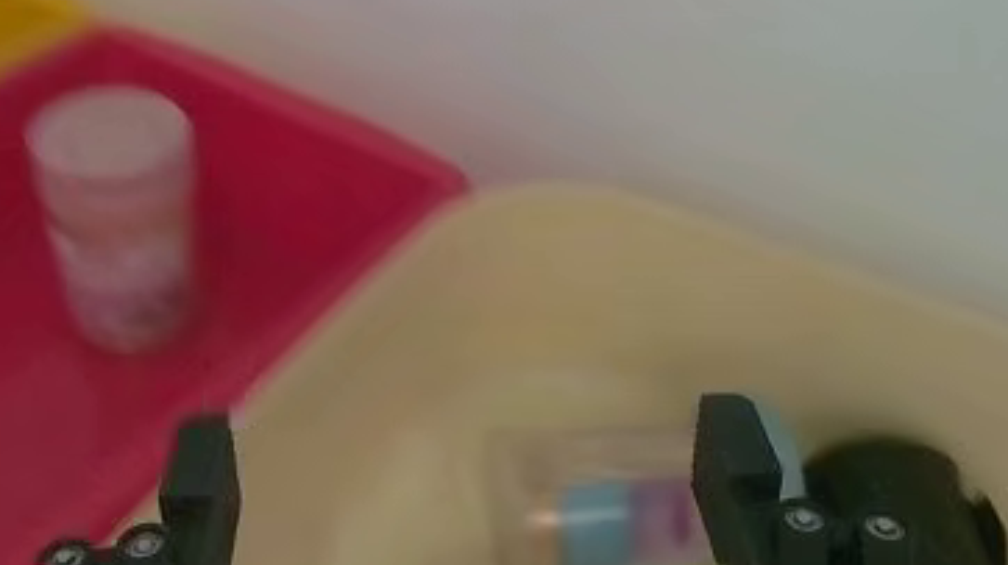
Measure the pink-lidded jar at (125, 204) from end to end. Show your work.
Real size ≈ 8.7 cm
Endpoints: (97, 88), (158, 339)
Size in pixels = √((158 - 97)² + (339 - 88)²) = 258 px
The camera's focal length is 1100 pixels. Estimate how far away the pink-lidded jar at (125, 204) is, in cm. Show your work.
Distance from the camera = focal length · real size / size in pixels = 1100 · 8.7 / 258 = 37.1 cm
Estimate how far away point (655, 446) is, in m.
0.344
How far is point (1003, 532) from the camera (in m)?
0.321
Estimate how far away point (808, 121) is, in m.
0.342
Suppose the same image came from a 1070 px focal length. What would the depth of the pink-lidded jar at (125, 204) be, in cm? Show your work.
Distance from the camera = focal length · real size / size in pixels = 1070 · 8.7 / 258 = 36.1 cm
